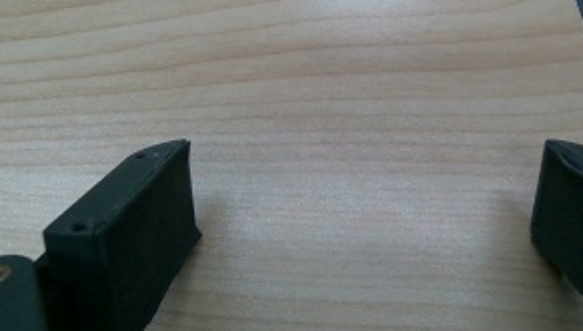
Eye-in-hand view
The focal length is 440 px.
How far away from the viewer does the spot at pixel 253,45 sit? roughly 12.9 cm
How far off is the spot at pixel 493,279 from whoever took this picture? roughly 9.6 cm
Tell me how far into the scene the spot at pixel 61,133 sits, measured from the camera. roughly 12.0 cm
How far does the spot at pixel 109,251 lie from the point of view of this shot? roughly 6.4 cm
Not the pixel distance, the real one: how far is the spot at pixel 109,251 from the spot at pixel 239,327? roughly 4.2 cm
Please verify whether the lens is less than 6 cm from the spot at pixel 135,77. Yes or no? no
